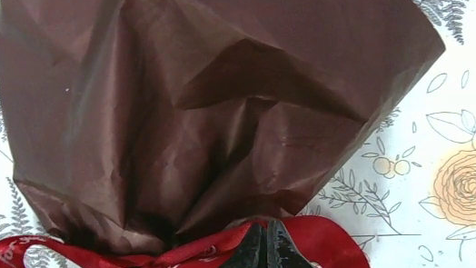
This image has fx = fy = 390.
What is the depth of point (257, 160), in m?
0.171
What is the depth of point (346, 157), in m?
0.171
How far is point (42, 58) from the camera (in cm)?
15.1
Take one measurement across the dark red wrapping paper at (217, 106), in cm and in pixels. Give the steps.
Physical size ≈ 16.7 cm
Edges: (2, 106), (392, 106)
Size in the image = 392 − 2 = 390 px
